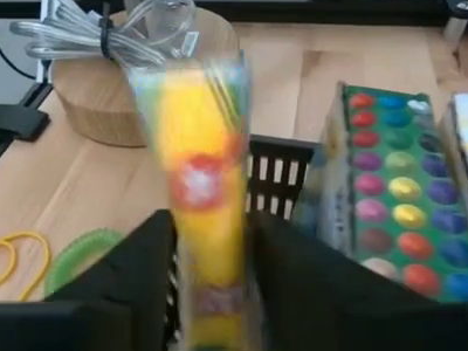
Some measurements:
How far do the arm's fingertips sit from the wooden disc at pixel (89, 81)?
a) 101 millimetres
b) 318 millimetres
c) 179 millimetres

c

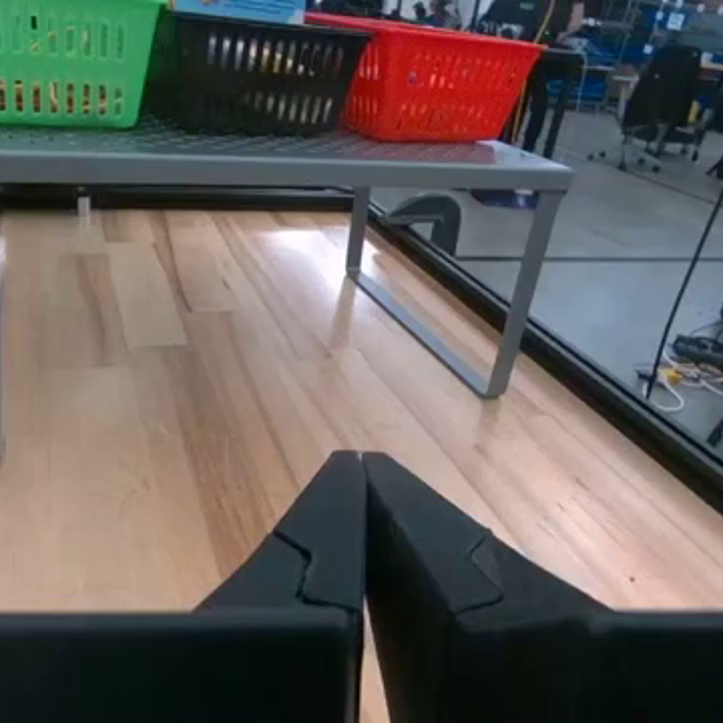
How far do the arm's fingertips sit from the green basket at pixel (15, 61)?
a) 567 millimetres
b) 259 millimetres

b

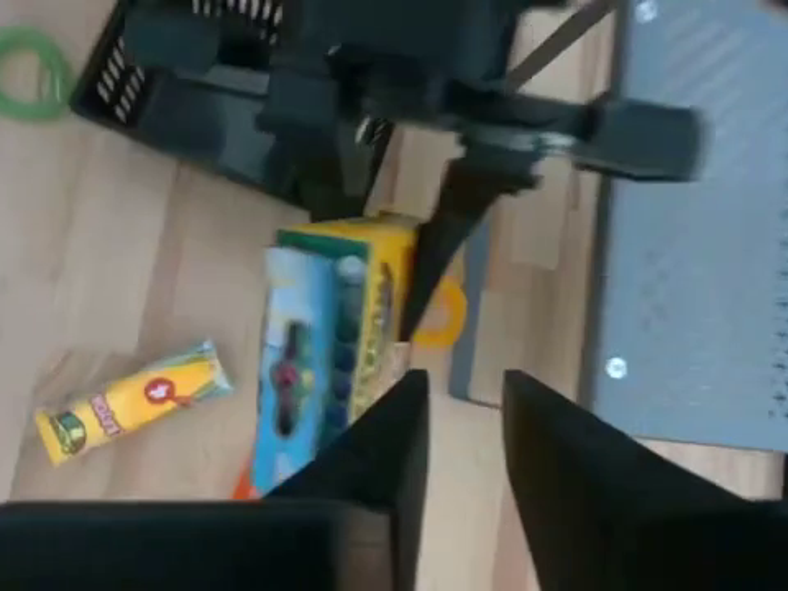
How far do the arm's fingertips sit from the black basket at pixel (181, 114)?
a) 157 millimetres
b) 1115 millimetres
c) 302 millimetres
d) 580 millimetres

c

